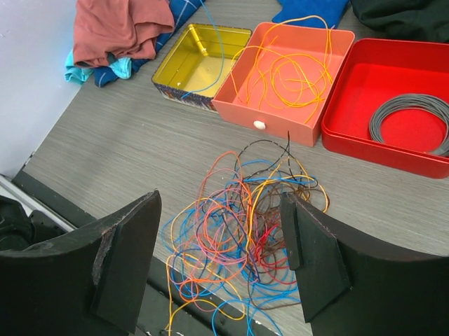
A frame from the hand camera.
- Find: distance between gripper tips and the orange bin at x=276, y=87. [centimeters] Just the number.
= 42.8
